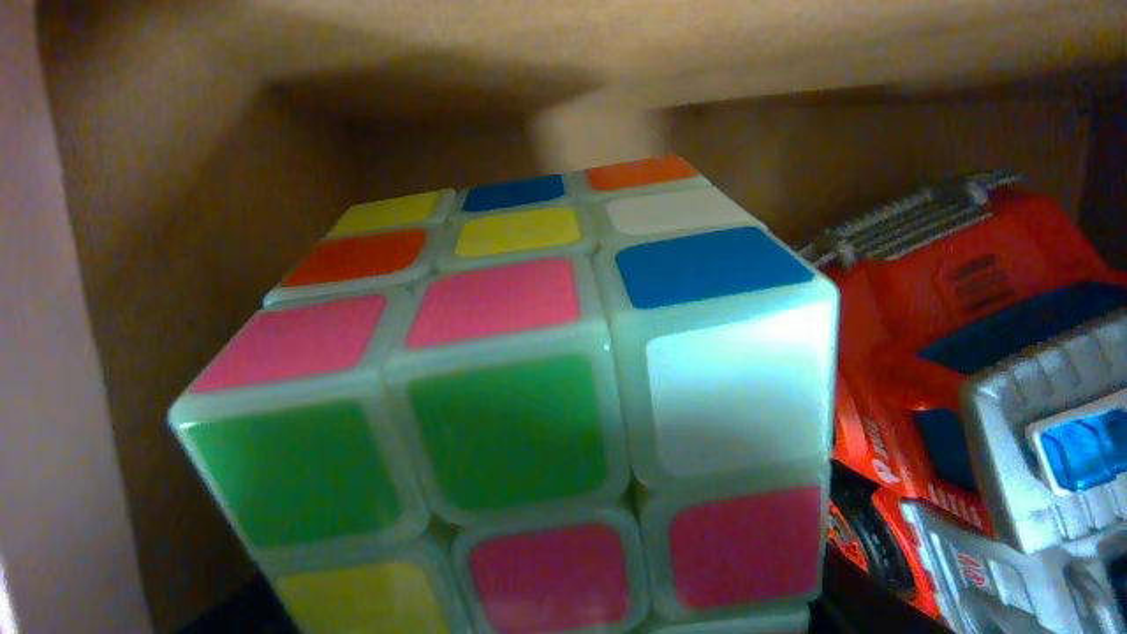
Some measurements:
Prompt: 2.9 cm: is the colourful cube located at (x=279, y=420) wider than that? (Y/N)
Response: N

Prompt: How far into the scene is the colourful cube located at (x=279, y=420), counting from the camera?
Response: 5 cm

